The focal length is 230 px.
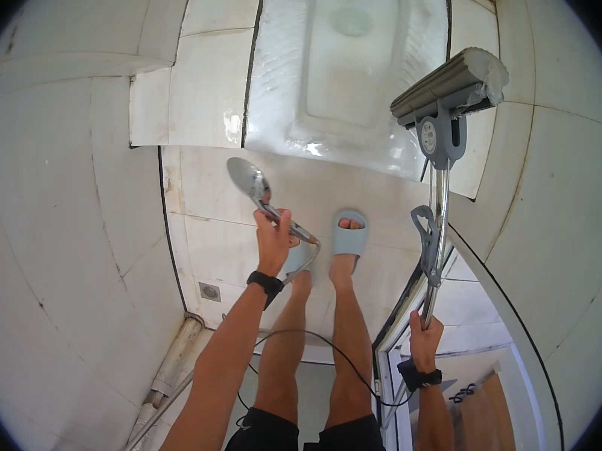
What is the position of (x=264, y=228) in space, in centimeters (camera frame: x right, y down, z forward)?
(-7.0, 0.5, 44.5)

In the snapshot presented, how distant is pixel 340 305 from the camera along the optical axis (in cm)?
60.7

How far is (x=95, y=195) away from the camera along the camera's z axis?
0.40m

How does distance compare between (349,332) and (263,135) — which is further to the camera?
(349,332)

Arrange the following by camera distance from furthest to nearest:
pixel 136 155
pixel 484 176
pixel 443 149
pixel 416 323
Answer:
1. pixel 136 155
2. pixel 484 176
3. pixel 416 323
4. pixel 443 149

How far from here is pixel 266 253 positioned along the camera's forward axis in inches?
17.03

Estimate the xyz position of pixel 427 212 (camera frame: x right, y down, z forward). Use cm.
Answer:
(18.7, -2.0, 30.5)

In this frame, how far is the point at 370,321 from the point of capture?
919 mm

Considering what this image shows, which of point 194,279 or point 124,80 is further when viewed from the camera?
point 194,279

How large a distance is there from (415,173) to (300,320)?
51.7 cm

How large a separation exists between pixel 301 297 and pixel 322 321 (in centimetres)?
29.3

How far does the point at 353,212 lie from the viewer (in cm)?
68.2

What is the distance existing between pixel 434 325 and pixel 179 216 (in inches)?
32.52

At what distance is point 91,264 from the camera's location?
41.3cm

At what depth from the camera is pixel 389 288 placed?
0.82 metres

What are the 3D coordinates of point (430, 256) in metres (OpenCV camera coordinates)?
(0.204, 0.048, 0.320)

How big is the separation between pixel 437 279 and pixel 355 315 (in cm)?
30.7

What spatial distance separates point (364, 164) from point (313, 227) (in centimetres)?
29.4

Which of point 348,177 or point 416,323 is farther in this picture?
point 348,177

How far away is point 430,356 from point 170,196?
879 millimetres

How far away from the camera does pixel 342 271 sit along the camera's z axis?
2.241 feet

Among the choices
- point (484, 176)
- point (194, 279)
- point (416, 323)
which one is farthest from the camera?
point (194, 279)

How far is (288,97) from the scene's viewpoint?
439 millimetres
